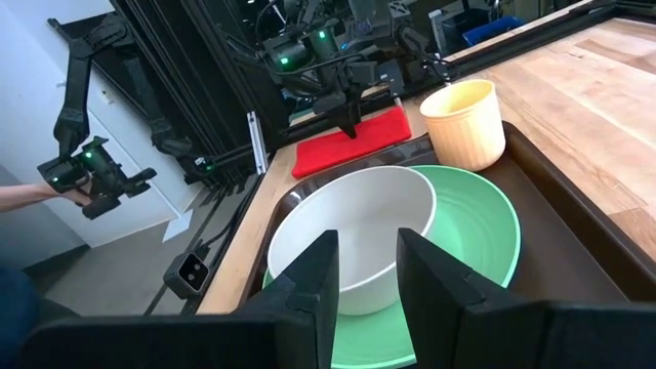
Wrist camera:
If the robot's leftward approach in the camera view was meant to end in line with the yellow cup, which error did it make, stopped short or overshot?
overshot
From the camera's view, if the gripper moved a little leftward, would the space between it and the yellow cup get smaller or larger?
larger
